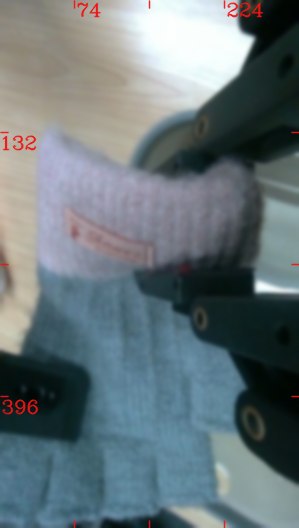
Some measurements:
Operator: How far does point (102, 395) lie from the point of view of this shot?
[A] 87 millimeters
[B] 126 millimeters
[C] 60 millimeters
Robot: [B]
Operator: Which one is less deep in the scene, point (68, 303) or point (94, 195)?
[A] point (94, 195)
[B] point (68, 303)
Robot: [A]
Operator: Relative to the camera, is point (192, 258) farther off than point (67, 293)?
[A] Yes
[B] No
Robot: [B]
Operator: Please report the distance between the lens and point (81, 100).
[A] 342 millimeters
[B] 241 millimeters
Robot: [B]
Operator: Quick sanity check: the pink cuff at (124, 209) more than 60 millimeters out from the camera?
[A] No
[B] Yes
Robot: [B]
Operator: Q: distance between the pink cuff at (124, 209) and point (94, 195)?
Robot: 11 millimeters
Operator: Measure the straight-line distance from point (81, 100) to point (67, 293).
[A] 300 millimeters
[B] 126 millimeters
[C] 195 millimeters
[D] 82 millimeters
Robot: [C]
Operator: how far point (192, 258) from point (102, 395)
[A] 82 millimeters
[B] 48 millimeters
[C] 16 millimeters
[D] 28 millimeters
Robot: [A]
